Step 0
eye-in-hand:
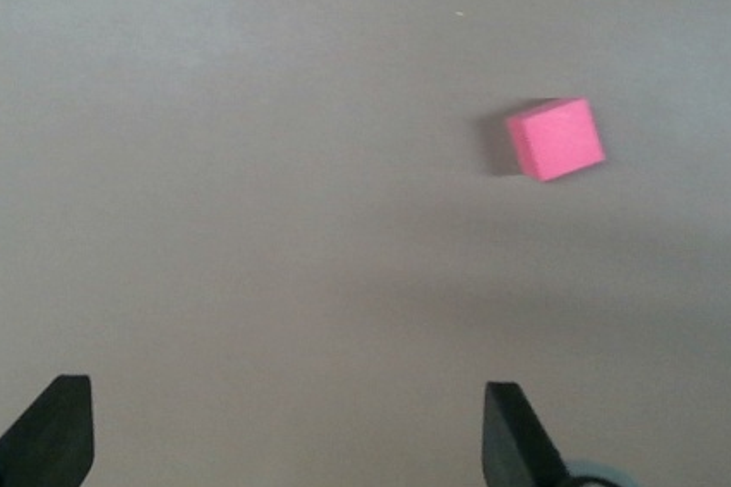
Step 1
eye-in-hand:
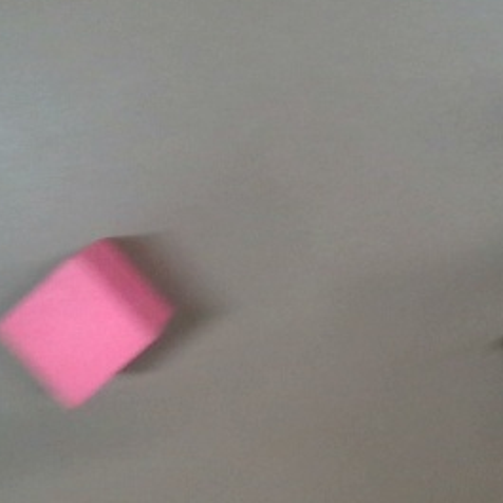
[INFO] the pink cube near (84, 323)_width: 3 in.
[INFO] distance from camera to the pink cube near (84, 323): 15 in.
